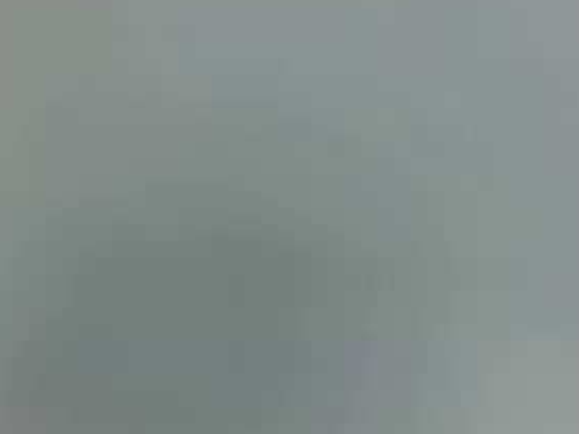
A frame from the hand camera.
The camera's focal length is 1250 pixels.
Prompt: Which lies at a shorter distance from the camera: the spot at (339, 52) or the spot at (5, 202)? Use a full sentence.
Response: When the spot at (339, 52) and the spot at (5, 202) are compared by distance to the camera, the closer is the spot at (5, 202).

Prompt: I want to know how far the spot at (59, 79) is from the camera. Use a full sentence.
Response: The camera depth at the spot at (59, 79) is 55.6 cm.

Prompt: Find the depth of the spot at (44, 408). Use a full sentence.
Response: The range from the camera to the spot at (44, 408) is 43.9 cm.

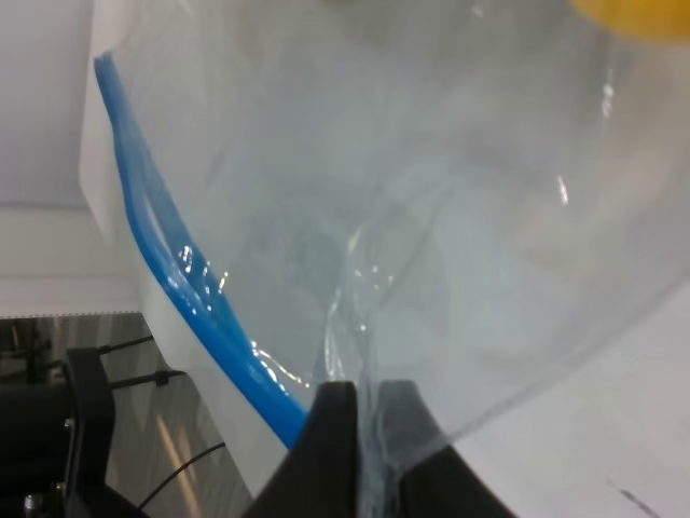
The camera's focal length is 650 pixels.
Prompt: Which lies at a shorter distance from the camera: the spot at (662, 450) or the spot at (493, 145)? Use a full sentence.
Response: When the spot at (662, 450) and the spot at (493, 145) are compared by distance to the camera, the closer is the spot at (662, 450).

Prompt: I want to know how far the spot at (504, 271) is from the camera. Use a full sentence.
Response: The camera depth at the spot at (504, 271) is 24.7 cm.

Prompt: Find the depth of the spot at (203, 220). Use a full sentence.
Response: The range from the camera to the spot at (203, 220) is 44.8 cm.

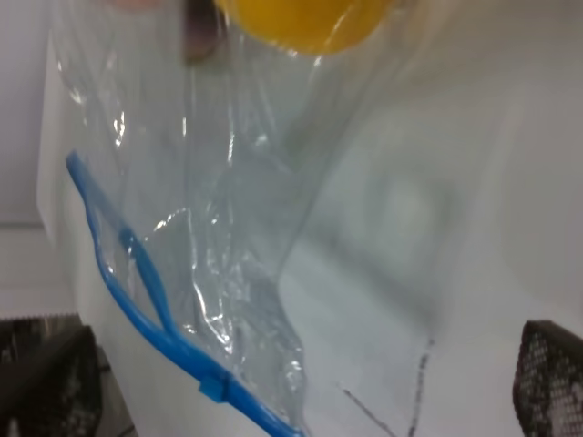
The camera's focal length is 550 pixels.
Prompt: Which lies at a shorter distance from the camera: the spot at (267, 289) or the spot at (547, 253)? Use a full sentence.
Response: When the spot at (267, 289) and the spot at (547, 253) are compared by distance to the camera, the closer is the spot at (547, 253).

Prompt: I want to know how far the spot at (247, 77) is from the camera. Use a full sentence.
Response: The camera depth at the spot at (247, 77) is 29.8 cm.

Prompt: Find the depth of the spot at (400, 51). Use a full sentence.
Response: The range from the camera to the spot at (400, 51) is 20.2 cm.

